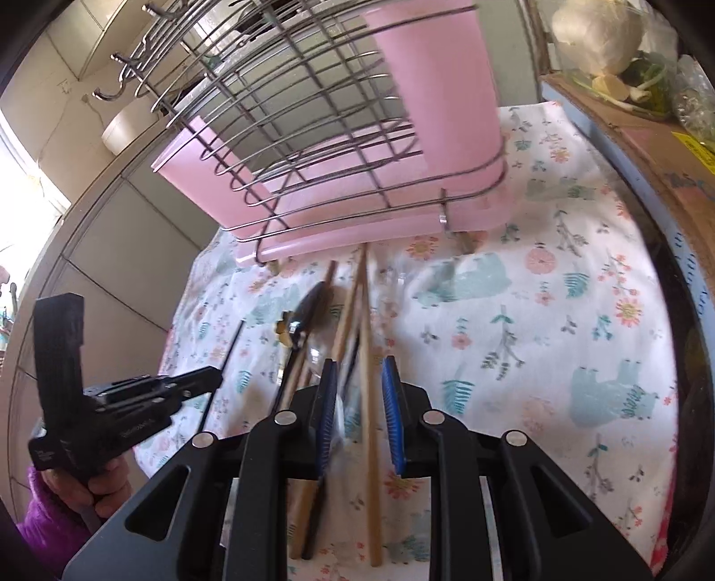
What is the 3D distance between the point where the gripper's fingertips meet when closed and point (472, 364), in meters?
0.072

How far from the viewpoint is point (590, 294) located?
13.0 centimetres

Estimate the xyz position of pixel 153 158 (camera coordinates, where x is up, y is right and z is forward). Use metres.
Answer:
(0.522, -0.788, 0.734)

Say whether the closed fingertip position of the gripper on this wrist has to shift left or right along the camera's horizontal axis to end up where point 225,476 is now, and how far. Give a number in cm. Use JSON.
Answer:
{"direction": "left", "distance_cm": 3.9}

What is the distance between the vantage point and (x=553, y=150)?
0.189m

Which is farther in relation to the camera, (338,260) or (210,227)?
(210,227)

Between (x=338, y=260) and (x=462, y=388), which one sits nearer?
(x=462, y=388)

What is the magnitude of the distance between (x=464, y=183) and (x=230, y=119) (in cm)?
107.3

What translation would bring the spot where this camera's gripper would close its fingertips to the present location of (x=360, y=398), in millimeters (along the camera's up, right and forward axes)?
(-31, 0, 42)

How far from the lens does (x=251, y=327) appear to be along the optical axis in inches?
9.89

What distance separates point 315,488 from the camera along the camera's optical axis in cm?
14.1

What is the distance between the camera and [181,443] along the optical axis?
0.690ft

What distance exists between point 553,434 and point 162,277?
1066 mm

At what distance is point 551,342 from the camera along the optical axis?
133mm

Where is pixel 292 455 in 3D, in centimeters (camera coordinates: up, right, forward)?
(-4.4, -1.9, 6.5)

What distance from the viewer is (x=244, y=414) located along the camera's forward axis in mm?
203

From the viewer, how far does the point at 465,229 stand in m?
0.173

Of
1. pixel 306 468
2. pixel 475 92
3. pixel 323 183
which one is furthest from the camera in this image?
pixel 323 183

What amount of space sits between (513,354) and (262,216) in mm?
241

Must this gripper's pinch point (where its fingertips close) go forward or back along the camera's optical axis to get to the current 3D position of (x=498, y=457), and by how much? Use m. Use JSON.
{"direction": "back", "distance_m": 0.065}

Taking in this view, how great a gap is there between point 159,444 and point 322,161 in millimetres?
372

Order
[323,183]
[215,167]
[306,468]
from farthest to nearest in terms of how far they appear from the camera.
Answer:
[323,183]
[215,167]
[306,468]

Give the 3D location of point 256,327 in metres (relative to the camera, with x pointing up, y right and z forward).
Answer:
(-0.031, -0.097, 0.247)

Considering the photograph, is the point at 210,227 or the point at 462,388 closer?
the point at 462,388

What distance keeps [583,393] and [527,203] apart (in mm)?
151

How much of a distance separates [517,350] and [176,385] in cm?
23.6

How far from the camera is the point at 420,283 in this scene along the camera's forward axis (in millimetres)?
195
